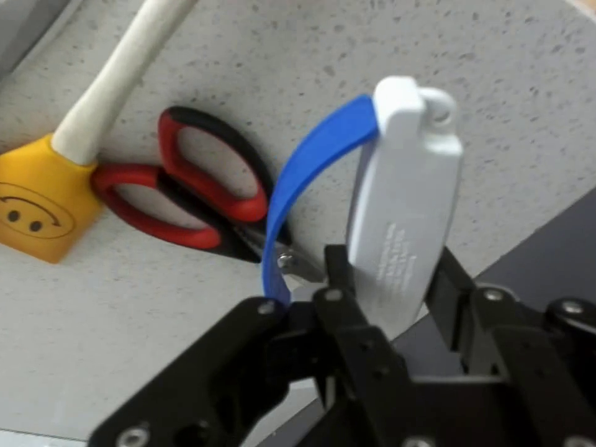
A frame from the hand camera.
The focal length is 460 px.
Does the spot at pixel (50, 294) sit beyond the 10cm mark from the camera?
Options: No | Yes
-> Yes
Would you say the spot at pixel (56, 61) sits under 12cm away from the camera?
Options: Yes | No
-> No
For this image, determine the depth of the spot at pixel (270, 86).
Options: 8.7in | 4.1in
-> 8.7in
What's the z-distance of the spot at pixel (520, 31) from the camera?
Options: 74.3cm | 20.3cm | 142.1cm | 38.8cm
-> 20.3cm
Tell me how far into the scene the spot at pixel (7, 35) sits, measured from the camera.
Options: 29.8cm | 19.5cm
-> 19.5cm
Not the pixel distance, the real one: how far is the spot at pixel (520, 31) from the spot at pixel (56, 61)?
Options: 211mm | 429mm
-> 211mm
